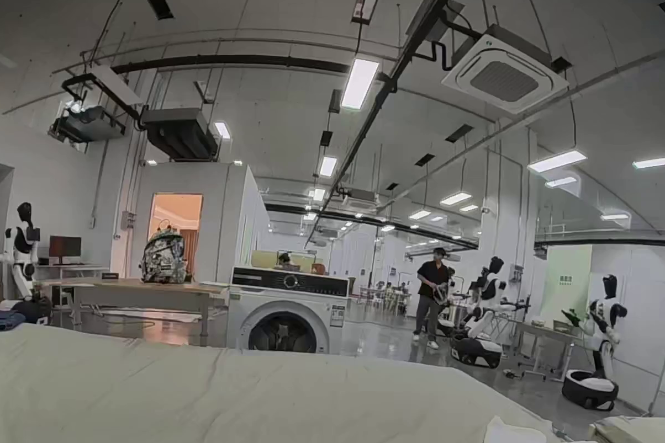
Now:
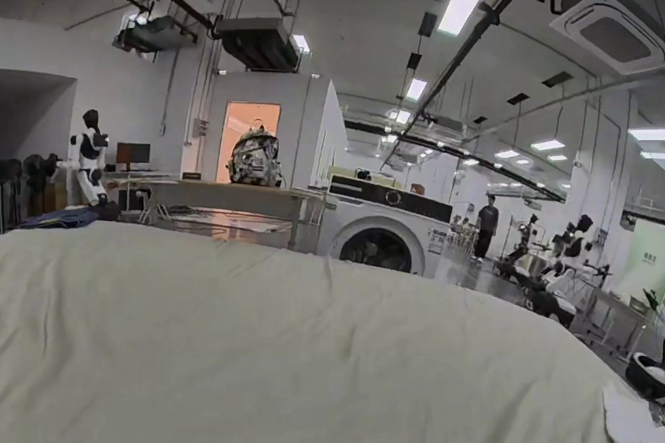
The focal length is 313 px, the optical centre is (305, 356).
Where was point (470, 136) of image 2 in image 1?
[384, 204]
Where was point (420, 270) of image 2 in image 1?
[326, 344]
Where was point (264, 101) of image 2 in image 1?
[188, 191]
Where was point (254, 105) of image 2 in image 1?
[179, 195]
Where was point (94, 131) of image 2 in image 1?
[27, 225]
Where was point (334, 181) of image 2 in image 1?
[236, 273]
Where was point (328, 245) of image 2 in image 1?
[236, 333]
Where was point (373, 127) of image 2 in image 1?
[293, 207]
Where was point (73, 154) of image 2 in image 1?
[8, 247]
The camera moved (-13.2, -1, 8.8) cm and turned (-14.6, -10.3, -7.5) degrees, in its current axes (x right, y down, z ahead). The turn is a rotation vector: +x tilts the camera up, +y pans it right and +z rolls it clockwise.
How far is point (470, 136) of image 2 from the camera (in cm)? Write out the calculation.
In image 1: (384, 204)
Lens distortion: too large to triangulate
Depth by eye ≈ 592.3 cm
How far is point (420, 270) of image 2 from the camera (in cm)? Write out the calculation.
In image 1: (326, 344)
Lens distortion: too large to triangulate
Depth by eye ≈ 140.1 cm
